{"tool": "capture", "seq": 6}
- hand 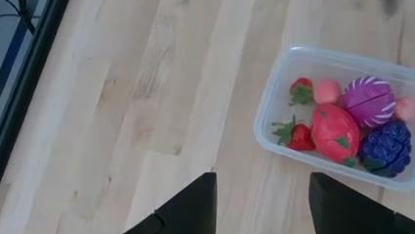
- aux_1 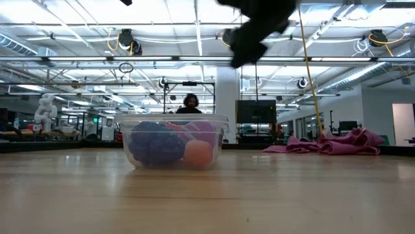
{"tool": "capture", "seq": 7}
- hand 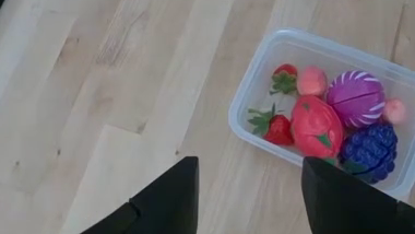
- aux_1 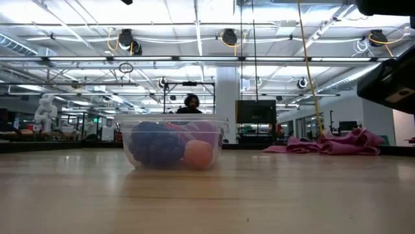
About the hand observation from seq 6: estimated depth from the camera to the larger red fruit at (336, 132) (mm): 302
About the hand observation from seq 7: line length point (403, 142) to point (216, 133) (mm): 187
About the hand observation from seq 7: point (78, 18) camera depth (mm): 449
